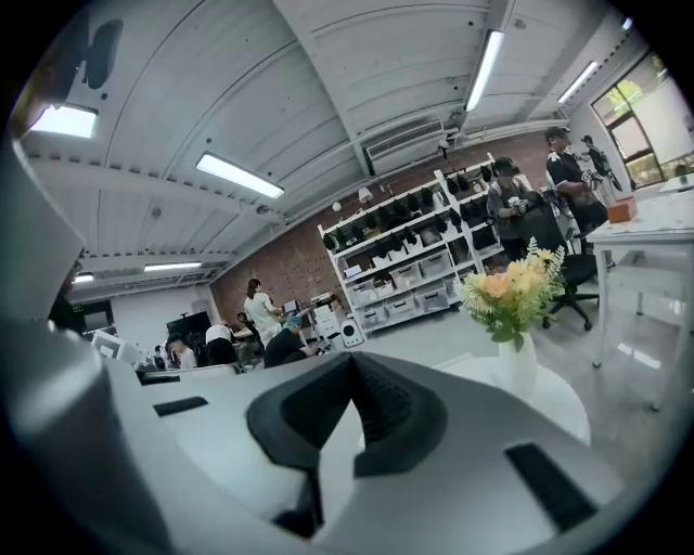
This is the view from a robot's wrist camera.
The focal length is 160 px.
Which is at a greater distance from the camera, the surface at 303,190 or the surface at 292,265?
the surface at 292,265
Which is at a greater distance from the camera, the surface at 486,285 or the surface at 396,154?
the surface at 396,154
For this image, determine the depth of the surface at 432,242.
about 2.19 m
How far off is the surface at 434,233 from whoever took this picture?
about 2.18 m
